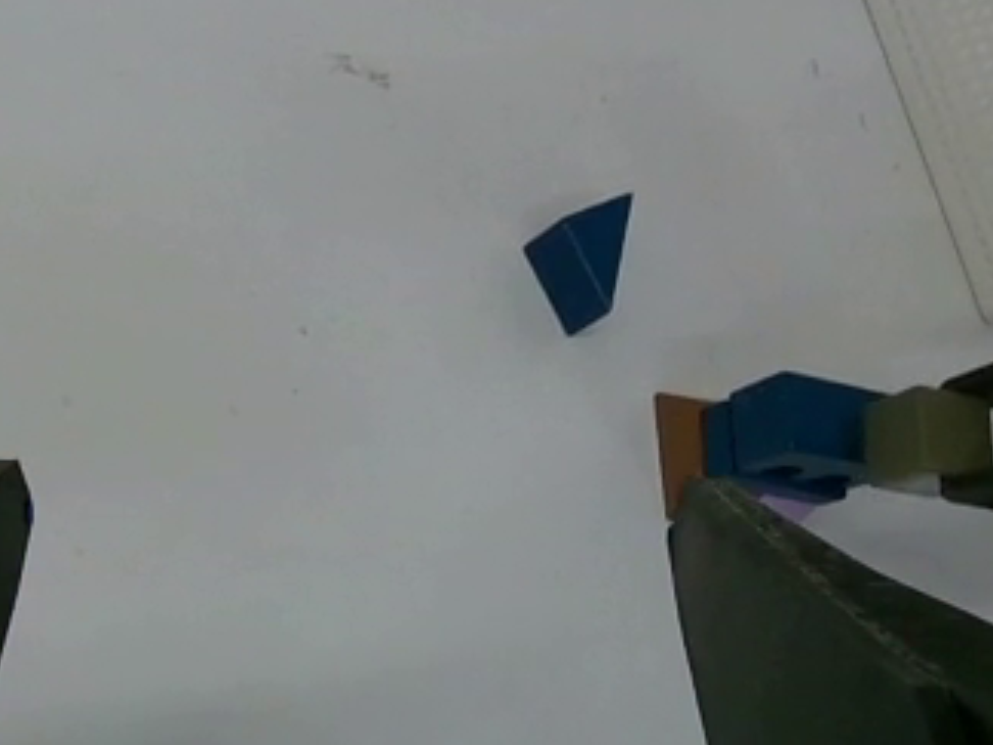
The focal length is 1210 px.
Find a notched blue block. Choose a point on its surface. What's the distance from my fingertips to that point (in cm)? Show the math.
Where the fingertips would meet: pixel (340, 498), depth ≈ 14.9 cm
Notched blue block: pixel (577, 259), depth ≈ 45.6 cm
Forward = object depth − fingertip depth = 45.6 − 14.9 = 30.7 cm
Right of the fingertips ≈ 7.7 cm
Down from the fingertips ≈ -5.6 cm
Straight-line distance = √(forward² + right² + down²) = √(30.7² + 7.7² + (-5.6)²) = 32.1 cm
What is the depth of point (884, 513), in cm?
52.7
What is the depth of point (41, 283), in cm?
38.6
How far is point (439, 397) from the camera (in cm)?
44.1
